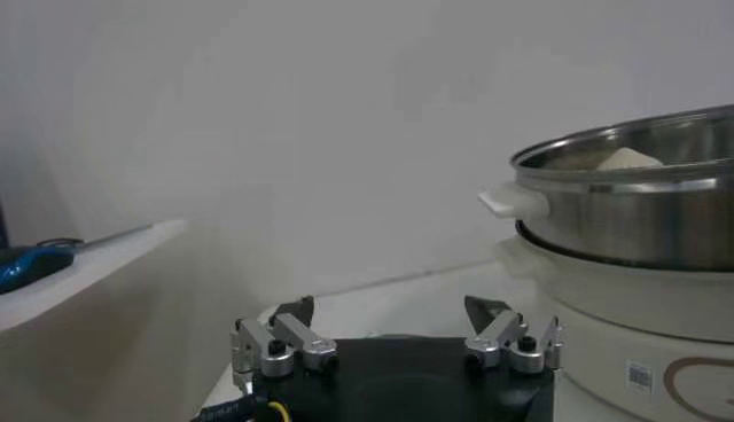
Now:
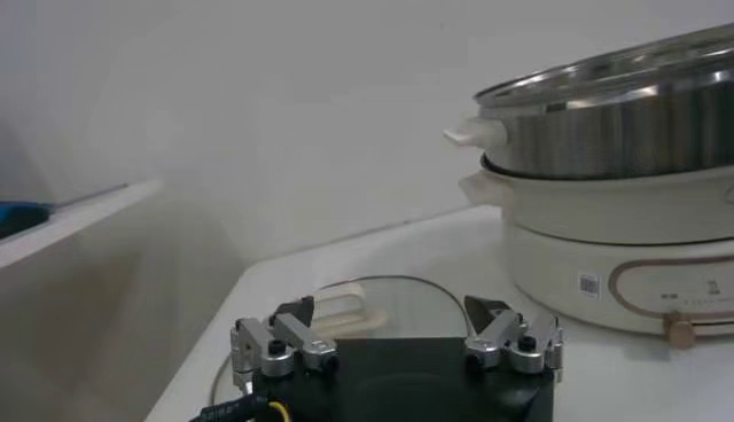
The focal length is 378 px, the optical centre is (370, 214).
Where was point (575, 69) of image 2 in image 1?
[615, 131]
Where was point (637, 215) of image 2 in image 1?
[693, 308]
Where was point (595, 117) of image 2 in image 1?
[645, 205]
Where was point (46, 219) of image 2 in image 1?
[71, 263]
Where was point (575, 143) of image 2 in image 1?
[623, 228]
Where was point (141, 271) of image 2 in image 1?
[157, 309]
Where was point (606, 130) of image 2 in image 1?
[659, 218]
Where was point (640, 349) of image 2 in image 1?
out of view
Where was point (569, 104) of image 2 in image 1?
[616, 188]
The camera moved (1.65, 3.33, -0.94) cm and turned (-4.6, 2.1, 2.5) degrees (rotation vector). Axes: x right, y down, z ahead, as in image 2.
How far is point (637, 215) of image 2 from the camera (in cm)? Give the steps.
Same point in image 1: (693, 308)
Lens distortion: small
With the camera's turn undone = (693, 308) rotated by (4.6, -2.1, -2.5) degrees = (668, 261)
Parallax in y = 261 - 215 = 46 px
Pixels from centre = 261 - 214 = 47 px
Depth = (focal length * move down - pixels from centre * move ahead) / parallax = (378 * 3.33 - 47 * (-0.94)) / 46 = (1258.74 - (-44.18)) / 46 = 1302.92 / 46 = 28.3 cm
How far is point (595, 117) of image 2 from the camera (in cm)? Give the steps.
Same point in image 1: (645, 205)
Lens distortion: small
With the camera's turn undone = (645, 205) rotated by (4.6, -2.1, -2.5) degrees = (625, 164)
Parallax in y = 164 - 117 = 47 px
Pixels from centre = 164 - 214 = -50 px
Depth = (focal length * move down - pixels from centre * move ahead) / parallax = (378 * 3.33 - (-50) * (-0.94)) / 47 = (1258.74 - 47) / 47 = 1211.74 / 47 = 25.8 cm
